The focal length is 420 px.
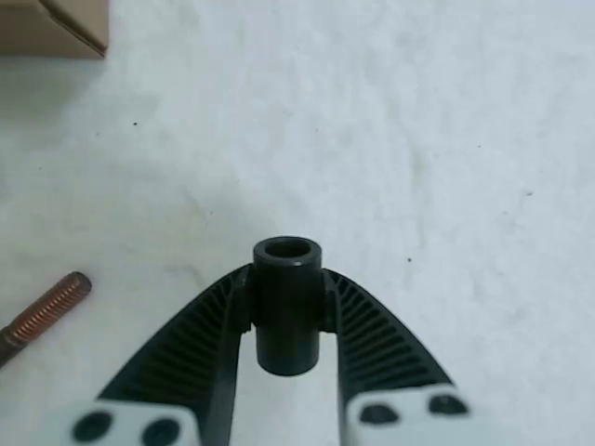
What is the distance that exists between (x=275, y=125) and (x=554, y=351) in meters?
0.13

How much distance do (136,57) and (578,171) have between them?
6.29 inches

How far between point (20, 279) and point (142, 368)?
86 mm

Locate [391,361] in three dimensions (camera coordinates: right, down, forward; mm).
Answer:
(18, 30, 92)

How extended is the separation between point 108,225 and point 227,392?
81 mm

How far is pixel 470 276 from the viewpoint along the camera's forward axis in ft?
0.50

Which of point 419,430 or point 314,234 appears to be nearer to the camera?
point 419,430

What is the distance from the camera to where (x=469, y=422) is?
0.241 feet

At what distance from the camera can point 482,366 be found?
0.15 m

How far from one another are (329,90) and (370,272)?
6.6 centimetres

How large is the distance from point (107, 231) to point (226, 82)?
6.6cm

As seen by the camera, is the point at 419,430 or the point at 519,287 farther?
the point at 519,287

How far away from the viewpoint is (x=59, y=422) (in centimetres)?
7.1

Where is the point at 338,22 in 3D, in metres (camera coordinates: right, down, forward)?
(0.011, -0.069, 0.144)

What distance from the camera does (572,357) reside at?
0.15 m

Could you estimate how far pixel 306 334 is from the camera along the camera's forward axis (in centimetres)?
11.9

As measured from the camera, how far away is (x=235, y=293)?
115 mm

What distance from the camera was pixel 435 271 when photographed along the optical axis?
15.1cm

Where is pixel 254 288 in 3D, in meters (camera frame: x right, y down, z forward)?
(-0.015, 0.019, 0.122)

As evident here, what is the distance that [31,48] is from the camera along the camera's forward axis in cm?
13.0

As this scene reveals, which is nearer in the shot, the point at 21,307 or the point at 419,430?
the point at 419,430
